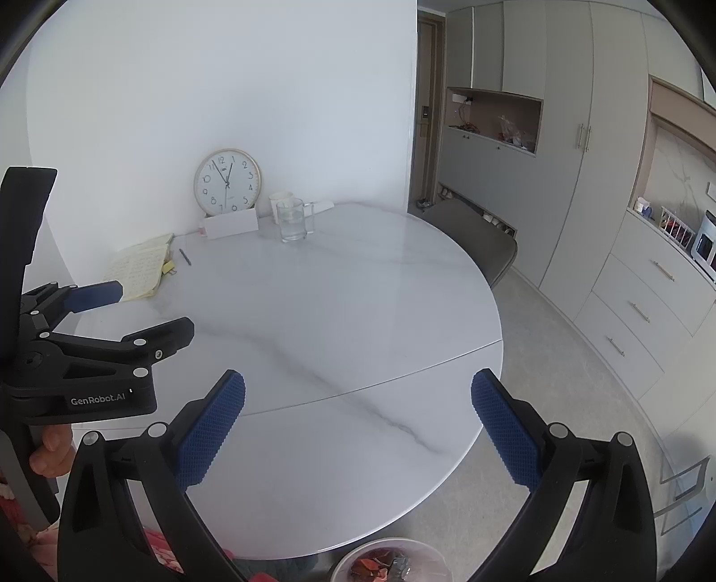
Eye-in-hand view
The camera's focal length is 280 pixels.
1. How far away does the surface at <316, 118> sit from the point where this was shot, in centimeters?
82.9
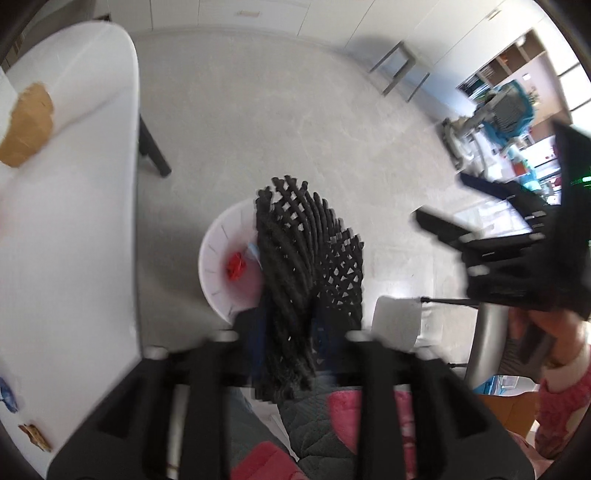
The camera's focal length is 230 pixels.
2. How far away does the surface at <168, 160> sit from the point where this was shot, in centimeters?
86.7
